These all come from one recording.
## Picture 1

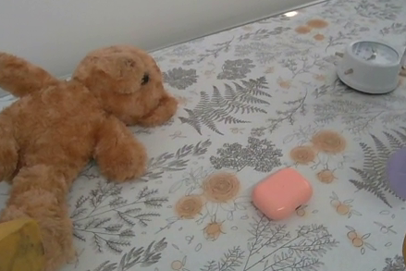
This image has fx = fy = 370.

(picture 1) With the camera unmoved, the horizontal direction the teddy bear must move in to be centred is right.
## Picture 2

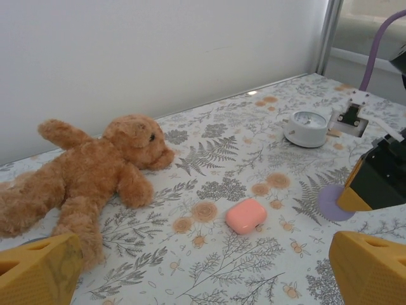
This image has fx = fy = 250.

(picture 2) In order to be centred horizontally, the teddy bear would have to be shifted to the right.
